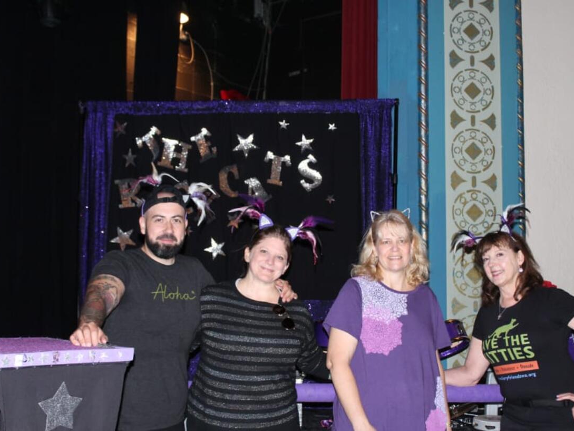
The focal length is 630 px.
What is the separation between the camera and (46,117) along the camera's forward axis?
18.7ft

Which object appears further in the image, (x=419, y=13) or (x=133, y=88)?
(x=133, y=88)

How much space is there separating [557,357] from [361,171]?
295cm

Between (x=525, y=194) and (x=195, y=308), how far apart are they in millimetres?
3602

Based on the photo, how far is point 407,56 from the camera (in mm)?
5550

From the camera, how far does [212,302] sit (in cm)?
263

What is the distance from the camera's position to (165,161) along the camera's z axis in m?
5.64

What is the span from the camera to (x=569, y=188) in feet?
17.0

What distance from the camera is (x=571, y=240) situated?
5129mm

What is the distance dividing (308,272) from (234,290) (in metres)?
2.81

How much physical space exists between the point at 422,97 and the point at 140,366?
3.79 metres

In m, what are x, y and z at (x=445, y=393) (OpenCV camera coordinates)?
(0.66, 0.74, 2.61)

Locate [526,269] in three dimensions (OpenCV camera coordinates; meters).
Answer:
(1.13, 0.26, 2.94)

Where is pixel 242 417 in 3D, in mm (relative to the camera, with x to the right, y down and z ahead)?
(-170, 772, 2418)

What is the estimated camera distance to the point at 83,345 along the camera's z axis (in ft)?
6.93

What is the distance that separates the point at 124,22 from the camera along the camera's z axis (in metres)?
6.30

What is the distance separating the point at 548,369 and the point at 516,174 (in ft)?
9.48

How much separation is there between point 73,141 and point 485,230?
12.6 ft

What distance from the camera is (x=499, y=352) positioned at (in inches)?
111

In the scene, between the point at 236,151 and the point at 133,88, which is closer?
the point at 236,151

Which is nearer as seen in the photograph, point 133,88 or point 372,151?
point 372,151
